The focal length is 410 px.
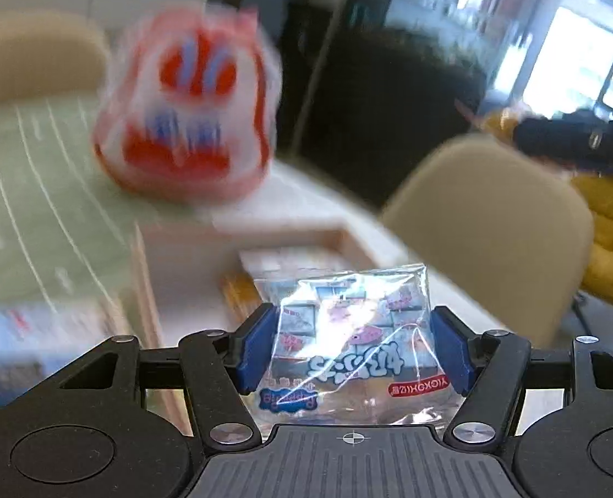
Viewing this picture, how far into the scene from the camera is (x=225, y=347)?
0.10m

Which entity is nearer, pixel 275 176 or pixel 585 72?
pixel 275 176

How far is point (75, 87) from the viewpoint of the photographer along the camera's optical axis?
0.70m

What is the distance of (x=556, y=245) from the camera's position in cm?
62.4

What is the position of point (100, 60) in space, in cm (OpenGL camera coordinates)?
(-43.4, 37.1, -70.8)

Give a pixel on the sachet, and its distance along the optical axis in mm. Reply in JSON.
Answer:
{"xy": [353, 335], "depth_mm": 138}

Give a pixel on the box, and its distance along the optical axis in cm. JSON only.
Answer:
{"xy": [290, 236], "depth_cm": 36.8}

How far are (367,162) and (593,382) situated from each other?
88.34 inches

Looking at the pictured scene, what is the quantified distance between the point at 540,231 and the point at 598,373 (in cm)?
66.6

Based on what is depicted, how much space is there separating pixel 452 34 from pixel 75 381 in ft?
7.40

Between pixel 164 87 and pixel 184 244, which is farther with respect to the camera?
pixel 164 87

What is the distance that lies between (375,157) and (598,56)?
10.066 ft

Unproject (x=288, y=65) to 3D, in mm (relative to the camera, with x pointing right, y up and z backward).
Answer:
(-122, 1030, -2175)

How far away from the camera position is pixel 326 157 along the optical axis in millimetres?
2422

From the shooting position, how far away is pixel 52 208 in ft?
1.24

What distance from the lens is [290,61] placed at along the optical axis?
2.17m

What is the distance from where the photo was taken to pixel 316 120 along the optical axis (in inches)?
94.17

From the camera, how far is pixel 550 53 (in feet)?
11.06

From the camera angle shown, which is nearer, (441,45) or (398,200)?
(398,200)
